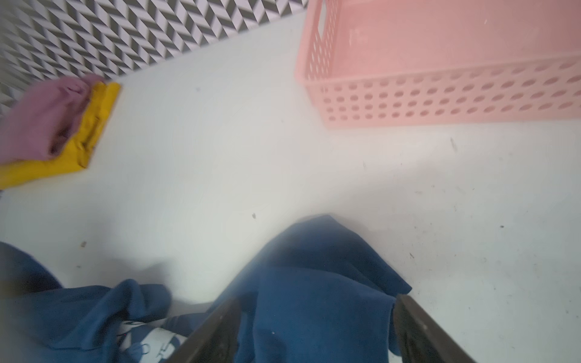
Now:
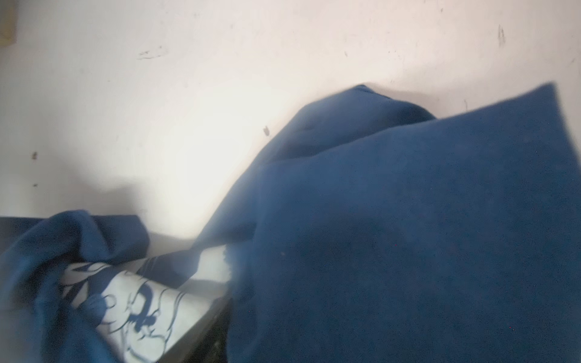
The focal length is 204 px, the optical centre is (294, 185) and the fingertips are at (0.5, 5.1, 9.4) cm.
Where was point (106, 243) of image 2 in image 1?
[145, 304]
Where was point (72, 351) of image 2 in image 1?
out of view
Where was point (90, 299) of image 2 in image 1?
[132, 346]
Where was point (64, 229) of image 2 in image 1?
[125, 293]
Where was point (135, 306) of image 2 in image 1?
[166, 353]
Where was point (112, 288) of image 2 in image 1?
[148, 339]
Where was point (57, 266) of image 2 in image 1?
[116, 320]
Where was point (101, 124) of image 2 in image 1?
[140, 220]
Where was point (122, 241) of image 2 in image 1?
[154, 303]
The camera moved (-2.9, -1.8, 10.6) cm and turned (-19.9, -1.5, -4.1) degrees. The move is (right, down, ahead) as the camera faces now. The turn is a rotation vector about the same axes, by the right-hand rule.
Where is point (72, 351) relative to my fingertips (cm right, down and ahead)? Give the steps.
Match in image 1: out of view, so can't triangulate
Depth by eye ≈ 12.3 cm
Right of the camera ≈ -13.5 cm
Down from the camera ≈ 9.3 cm
Offset = (right, down, depth) - fingertips = (-13.5, 9.3, 12.3) - (0.5, 5.1, 9.4) = (-14.0, 4.2, 2.9) cm
Between the fingers? no
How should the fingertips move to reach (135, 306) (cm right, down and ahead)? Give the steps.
Match in image 1: (166, 353)
Lens distortion: small, but non-square pixels can throw off triangulation
Depth by eye ≈ 13.1 cm
Right of the camera ≈ -10.3 cm
Down from the camera ≈ 7.3 cm
Offset = (right, down, depth) - fingertips = (-10.3, 7.3, 13.1) - (0.5, 5.1, 9.4) = (-10.8, 2.2, 3.7) cm
Between the fingers? no
